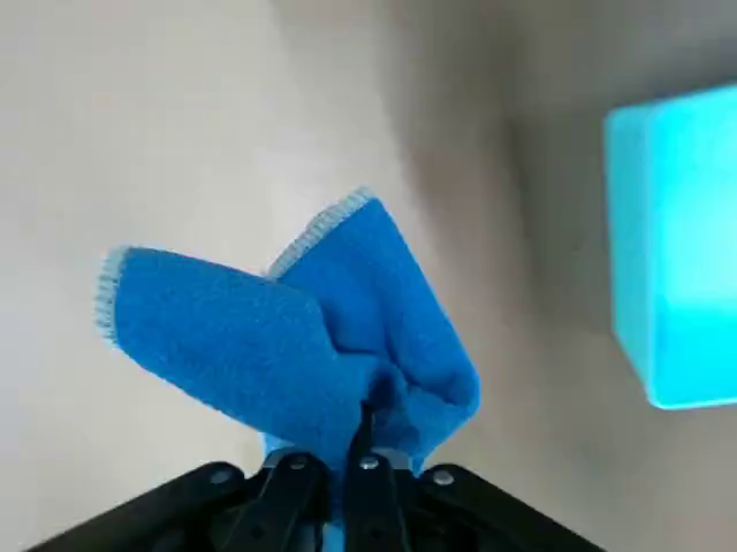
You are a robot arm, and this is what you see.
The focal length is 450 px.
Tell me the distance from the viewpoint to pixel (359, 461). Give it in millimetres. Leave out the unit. 111
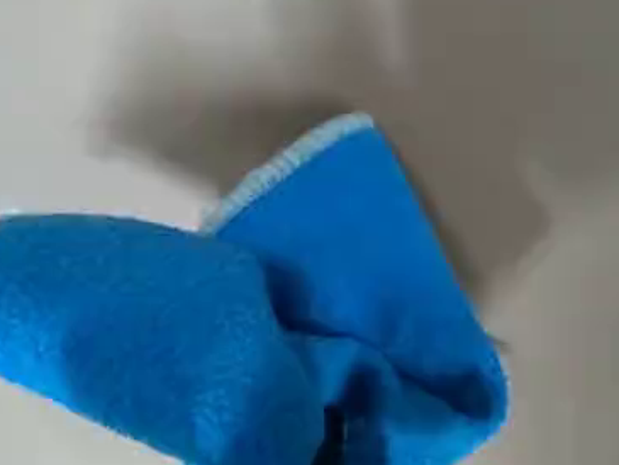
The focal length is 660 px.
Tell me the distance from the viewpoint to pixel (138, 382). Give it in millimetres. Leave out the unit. 127
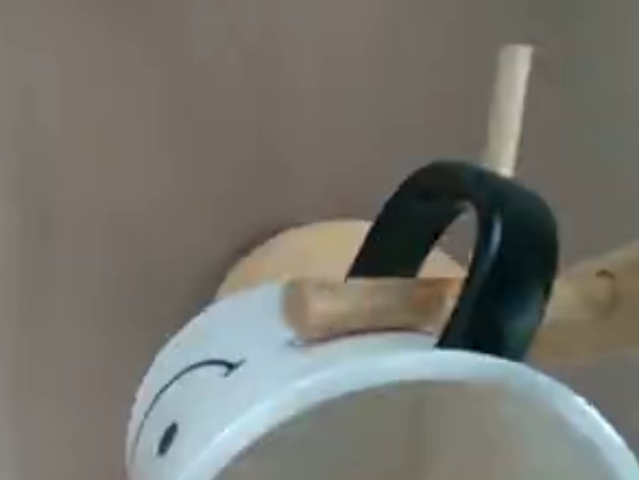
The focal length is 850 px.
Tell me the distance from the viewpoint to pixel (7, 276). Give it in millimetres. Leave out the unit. 372
